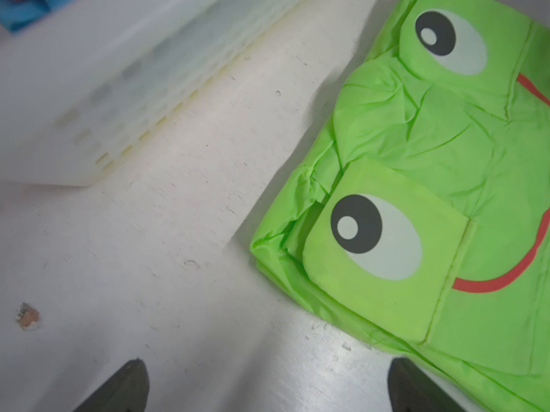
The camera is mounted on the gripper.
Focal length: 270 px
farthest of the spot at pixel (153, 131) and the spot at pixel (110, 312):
spot at pixel (153, 131)
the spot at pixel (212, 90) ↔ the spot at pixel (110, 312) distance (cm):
12.7
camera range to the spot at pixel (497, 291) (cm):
16.5
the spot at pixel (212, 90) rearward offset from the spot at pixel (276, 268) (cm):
2.3
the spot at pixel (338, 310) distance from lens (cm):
14.1
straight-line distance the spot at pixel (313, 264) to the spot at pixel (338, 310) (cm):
2.7
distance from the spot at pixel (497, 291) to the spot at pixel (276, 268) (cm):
12.4
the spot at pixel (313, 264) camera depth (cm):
13.5
